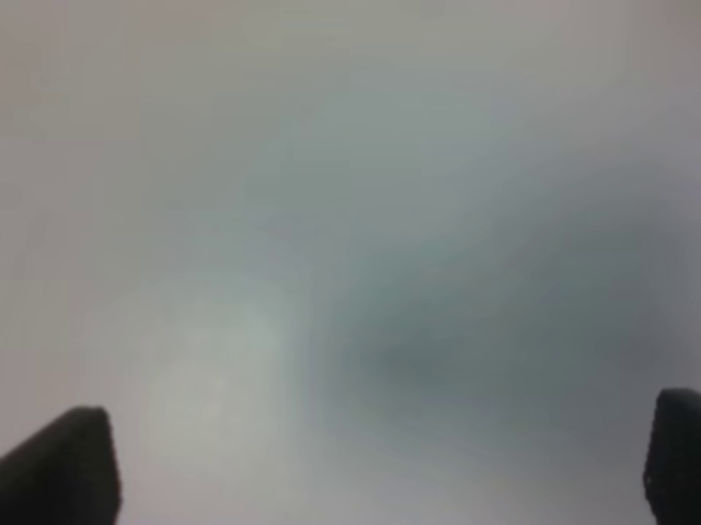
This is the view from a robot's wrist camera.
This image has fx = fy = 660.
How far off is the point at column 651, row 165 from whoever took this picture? 277 mm
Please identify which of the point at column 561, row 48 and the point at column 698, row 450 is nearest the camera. the point at column 698, row 450
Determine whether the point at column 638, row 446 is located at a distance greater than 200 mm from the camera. yes
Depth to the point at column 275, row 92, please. 287 mm
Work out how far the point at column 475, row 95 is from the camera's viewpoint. 283 mm
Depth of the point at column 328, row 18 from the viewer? 288 mm
